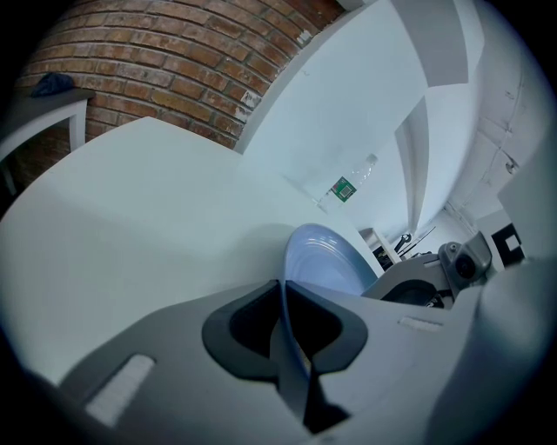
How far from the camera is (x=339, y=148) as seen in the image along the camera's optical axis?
37.9cm

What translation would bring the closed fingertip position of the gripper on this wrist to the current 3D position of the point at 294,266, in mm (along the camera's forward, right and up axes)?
(40, 9, -3)

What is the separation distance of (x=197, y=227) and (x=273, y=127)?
306mm

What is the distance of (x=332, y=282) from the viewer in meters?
0.176

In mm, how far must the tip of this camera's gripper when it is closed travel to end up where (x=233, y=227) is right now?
86

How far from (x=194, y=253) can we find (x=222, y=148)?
28.1 cm

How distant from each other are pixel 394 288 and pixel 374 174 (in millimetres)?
991

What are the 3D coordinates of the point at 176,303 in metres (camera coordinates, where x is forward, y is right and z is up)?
(0.067, -0.071, -0.058)

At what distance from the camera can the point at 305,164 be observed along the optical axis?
1.302 ft

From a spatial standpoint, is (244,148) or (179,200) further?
(244,148)

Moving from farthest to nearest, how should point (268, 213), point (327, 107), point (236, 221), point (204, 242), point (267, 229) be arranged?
1. point (327, 107)
2. point (268, 213)
3. point (267, 229)
4. point (236, 221)
5. point (204, 242)

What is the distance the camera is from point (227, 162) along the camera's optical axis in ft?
0.813

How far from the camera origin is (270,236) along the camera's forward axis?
0.179 m

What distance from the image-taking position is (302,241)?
175 mm

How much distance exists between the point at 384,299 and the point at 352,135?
45.9 centimetres

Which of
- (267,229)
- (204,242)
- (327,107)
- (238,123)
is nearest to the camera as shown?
(204,242)

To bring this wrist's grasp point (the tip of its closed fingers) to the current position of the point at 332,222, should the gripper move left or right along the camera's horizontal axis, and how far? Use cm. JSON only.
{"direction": "right", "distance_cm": 15.2}

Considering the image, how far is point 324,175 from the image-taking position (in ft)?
1.455

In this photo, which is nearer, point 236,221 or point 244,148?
point 236,221

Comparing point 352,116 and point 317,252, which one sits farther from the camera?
point 352,116

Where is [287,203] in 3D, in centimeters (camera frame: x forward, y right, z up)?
(28.5, 1.6, 3.4)

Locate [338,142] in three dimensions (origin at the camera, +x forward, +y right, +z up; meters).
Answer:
(0.365, 0.184, 0.244)

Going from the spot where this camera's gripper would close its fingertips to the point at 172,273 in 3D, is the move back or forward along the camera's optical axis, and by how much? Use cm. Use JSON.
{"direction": "back", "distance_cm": 3.2}

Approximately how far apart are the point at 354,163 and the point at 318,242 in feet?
1.330

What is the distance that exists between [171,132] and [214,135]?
0.260 meters

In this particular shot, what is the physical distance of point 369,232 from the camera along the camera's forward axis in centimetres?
149.3

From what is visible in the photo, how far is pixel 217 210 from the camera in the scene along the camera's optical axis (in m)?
0.149
